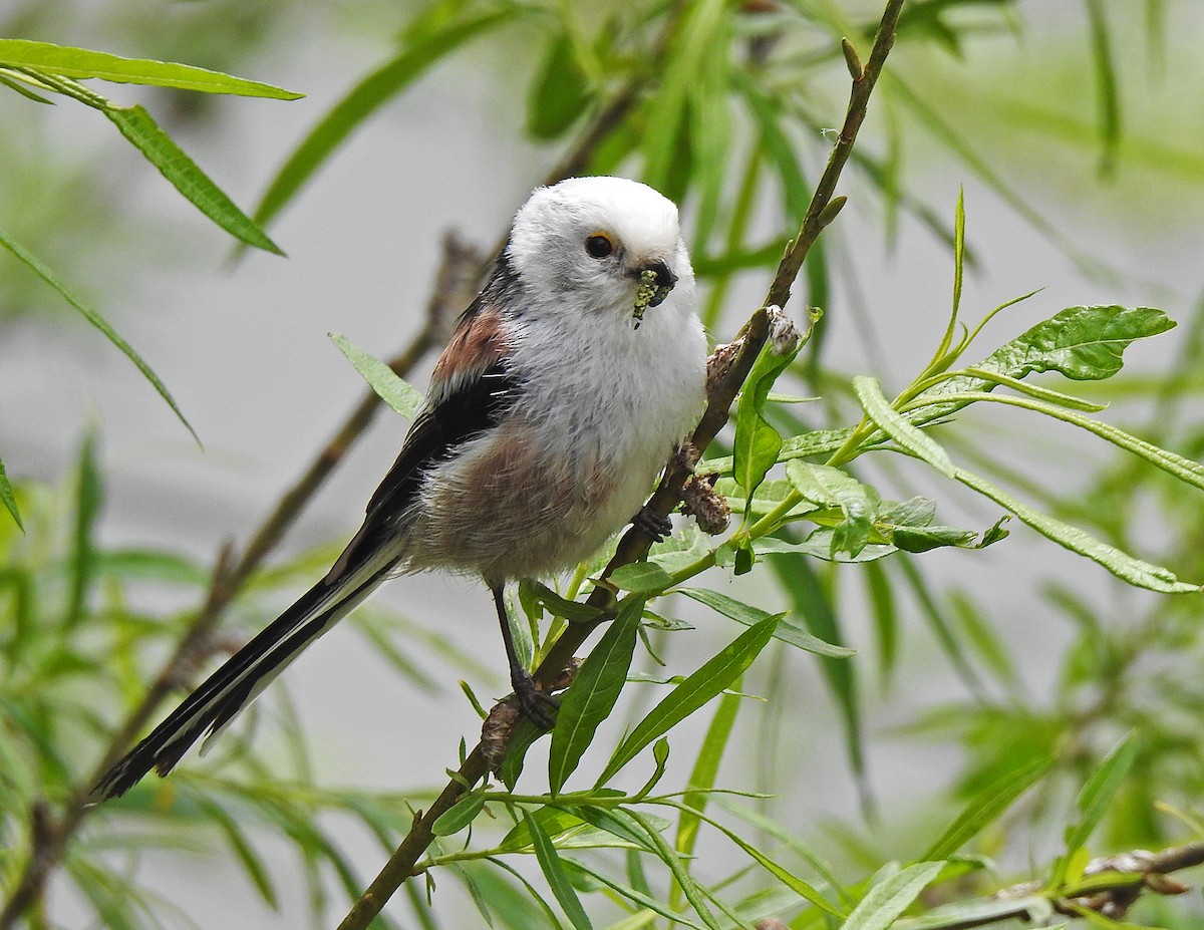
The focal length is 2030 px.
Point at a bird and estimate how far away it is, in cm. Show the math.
Location: (511, 436)
Edge pixels: (106, 798), (684, 244)
Apparent span = sqrt((684 - 106)^2 + (798 - 244)^2) = 801 px
Real span ≈ 13.2 cm
Depth = focal length * real span / apparent span = 2030 * 13.2 / 801 = 33.5 cm
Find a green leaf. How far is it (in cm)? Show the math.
Location: (367, 106)
Edge pixels: (254, 215), (512, 10)
Apparent span = sqrt((512 - 254)^2 + (215 - 10)^2) = 330 px
Real span ≈ 6.3 cm
Depth = focal length * real span / apparent span = 2030 * 6.3 / 330 = 38.8 cm
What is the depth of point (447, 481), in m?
0.344
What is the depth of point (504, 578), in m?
0.341
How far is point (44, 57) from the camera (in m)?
0.242
